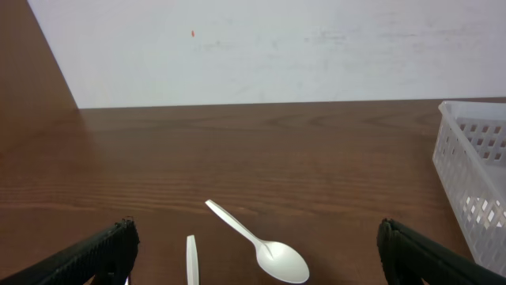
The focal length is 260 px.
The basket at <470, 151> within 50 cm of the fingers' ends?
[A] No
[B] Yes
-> [B] Yes
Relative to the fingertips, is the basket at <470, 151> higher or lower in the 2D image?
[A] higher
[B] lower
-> [A] higher
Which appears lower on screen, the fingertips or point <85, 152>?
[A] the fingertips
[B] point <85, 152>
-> [A] the fingertips
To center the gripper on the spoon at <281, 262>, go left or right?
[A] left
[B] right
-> [B] right
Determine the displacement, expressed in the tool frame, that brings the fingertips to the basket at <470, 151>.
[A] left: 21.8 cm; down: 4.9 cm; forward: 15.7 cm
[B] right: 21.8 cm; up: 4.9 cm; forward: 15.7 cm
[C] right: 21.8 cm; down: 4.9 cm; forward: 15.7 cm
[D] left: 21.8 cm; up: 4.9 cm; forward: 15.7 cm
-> [C] right: 21.8 cm; down: 4.9 cm; forward: 15.7 cm
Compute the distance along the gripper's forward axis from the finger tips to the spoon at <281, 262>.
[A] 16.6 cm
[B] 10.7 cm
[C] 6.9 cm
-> [B] 10.7 cm
